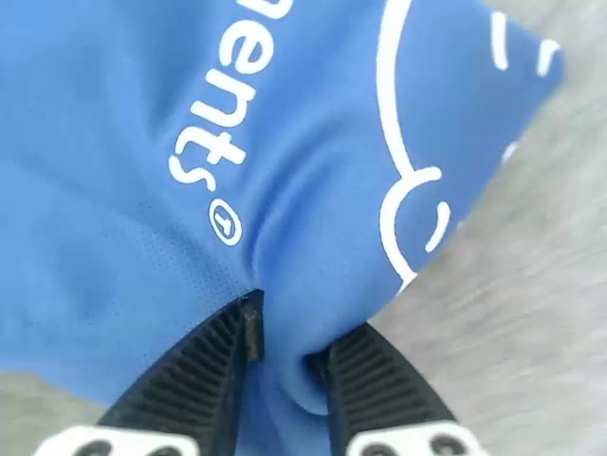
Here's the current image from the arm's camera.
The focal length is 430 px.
Q1. Tell me the distance from the viewpoint to the surface at (134, 193). (Unit: inches)
A1. 5.4 inches.

Q2. If I drew a straight line from the surface at (163, 443) to the surface at (425, 432), how long would it be, in inches?
A2. 1.7 inches.

Q3. Guess how far the surface at (118, 415) is from the lens. (Unit: inches)
A3. 3.1 inches.

Q4. Pick the farther one: the surface at (425, 432) or the surface at (325, 327).
A4. The surface at (325, 327).

Q5. Depth of the surface at (163, 443) from the viewer, in inches?
A5. 2.8 inches.

Q6. Depth to the surface at (148, 418), please. (Unit: inches)
A6. 3.1 inches.

